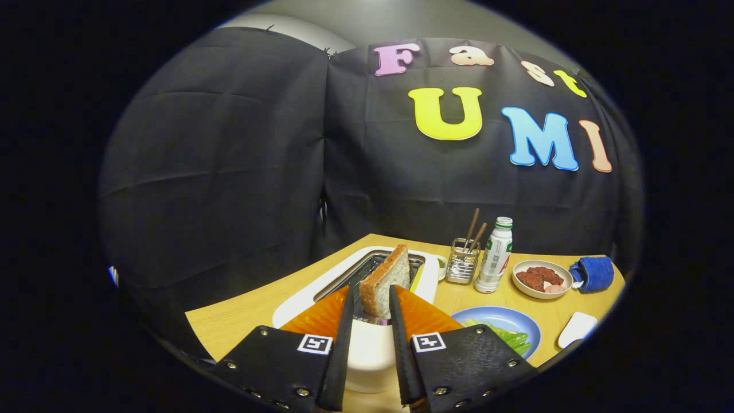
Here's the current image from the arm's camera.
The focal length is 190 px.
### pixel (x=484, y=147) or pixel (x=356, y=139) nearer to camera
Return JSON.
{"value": "pixel (x=484, y=147)"}

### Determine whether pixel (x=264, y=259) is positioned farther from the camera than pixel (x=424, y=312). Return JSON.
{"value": true}

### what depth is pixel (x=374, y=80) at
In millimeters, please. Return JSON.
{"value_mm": 732}

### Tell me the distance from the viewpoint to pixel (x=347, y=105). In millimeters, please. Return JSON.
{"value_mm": 787}

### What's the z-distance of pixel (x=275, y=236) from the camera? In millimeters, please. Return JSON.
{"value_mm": 732}

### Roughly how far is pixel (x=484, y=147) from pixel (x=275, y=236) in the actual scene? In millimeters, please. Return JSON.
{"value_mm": 959}

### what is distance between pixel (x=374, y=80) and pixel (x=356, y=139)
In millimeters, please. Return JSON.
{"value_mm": 408}

